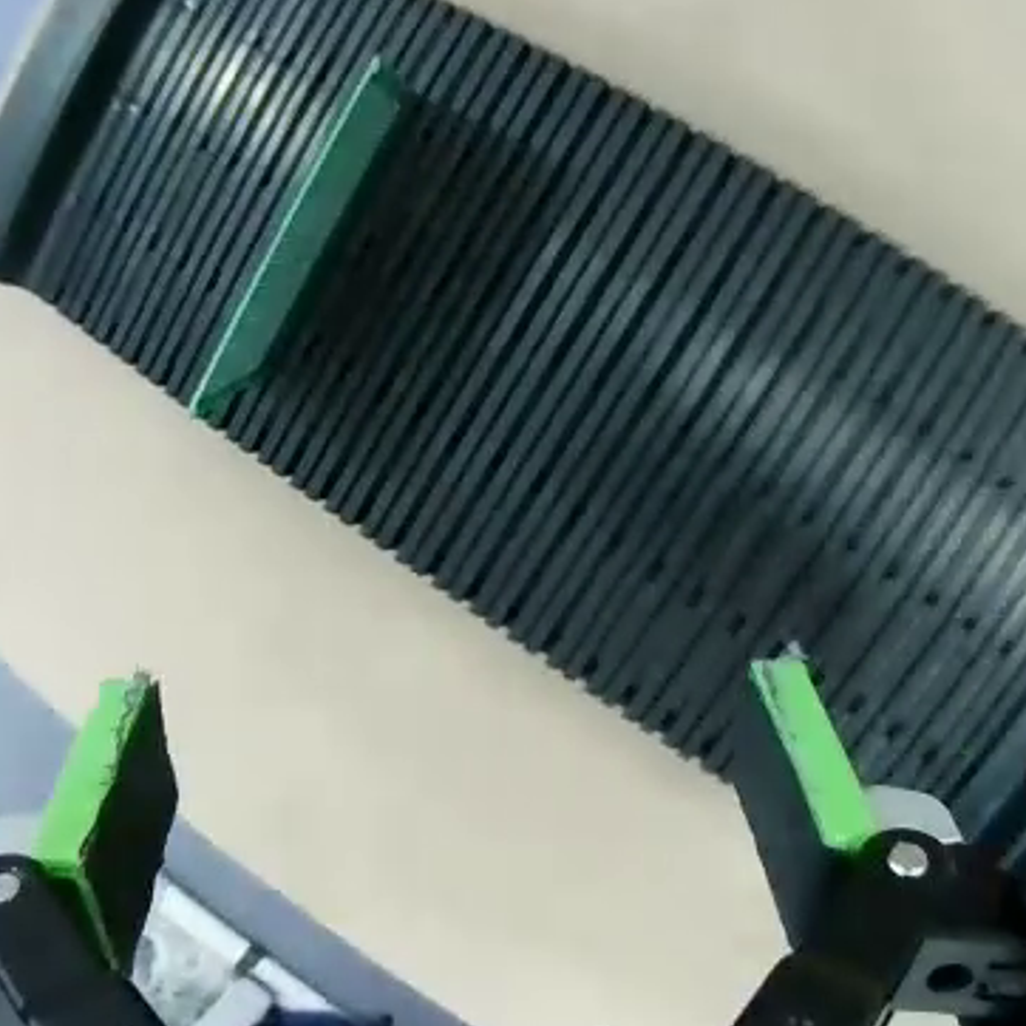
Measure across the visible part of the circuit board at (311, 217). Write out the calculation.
Physical size ≈ 13.5 cm
Edges: (204, 417), (390, 73)
Size in pixels = sqrt((390 - 204)^2 + (417 - 73)^2) = 391 px
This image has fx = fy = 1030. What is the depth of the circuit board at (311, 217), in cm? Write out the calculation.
Distance = focal length * physical size / size in pixels = 1030 * 13.5 / 391 = 35.6 cm
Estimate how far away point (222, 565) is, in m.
0.397
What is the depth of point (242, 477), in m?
0.391
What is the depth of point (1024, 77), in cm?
30.4
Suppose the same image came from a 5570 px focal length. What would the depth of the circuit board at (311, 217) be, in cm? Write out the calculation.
Distance = focal length * physical size / size in pixels = 5570 * 13.5 / 391 = 192.3 cm
